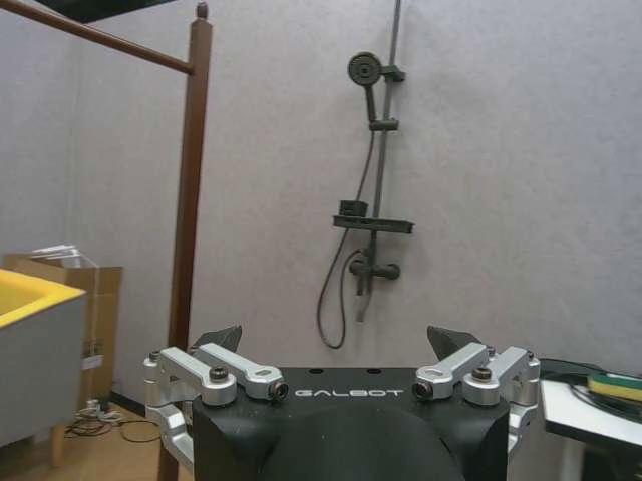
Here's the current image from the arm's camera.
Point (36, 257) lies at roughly 2.13 metres from the camera.
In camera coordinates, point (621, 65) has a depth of 1.12 metres.
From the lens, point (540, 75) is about 1.22 metres away.
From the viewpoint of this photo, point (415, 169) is 1.40 metres away.
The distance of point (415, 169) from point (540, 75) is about 0.47 metres.
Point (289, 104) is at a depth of 1.64 metres.
